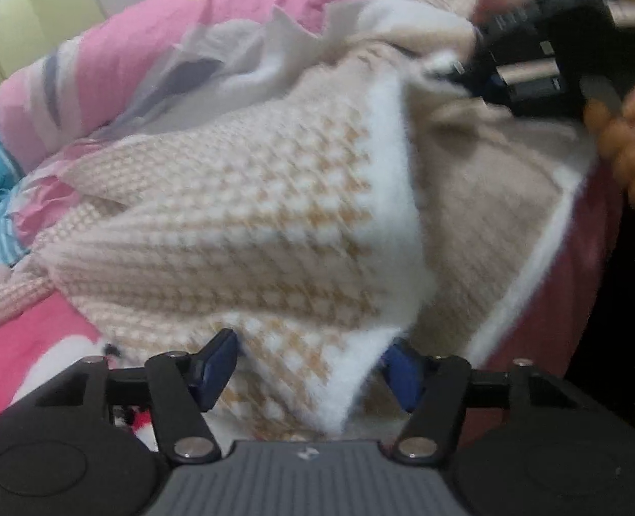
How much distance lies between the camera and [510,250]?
0.573 ft

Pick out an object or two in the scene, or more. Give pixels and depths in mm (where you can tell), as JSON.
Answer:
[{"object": "beige-and-white checked cardigan", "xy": [253, 226]}, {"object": "pink duvet", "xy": [222, 17], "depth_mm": 543}]

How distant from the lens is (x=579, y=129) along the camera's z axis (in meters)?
0.201

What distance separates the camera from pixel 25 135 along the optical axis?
56.6 cm

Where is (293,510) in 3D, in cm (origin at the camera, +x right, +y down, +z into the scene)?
(-0.3, 3.7, 4.7)

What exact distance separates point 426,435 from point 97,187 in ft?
1.183

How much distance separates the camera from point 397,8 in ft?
1.586

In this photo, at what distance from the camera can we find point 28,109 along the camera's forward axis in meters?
0.515

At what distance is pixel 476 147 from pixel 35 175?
74.7cm

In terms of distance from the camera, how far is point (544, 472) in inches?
1.90

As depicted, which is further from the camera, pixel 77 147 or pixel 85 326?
pixel 77 147

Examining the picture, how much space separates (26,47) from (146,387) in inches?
101.72

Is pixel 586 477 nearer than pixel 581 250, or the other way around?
pixel 586 477

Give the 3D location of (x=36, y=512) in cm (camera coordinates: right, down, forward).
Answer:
(-4.1, 3.9, 3.5)

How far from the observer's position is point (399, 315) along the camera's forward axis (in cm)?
13.8

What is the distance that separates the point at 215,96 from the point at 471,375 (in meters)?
0.588

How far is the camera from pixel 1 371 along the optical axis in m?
0.255

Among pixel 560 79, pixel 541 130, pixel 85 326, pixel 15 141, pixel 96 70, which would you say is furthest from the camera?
pixel 15 141
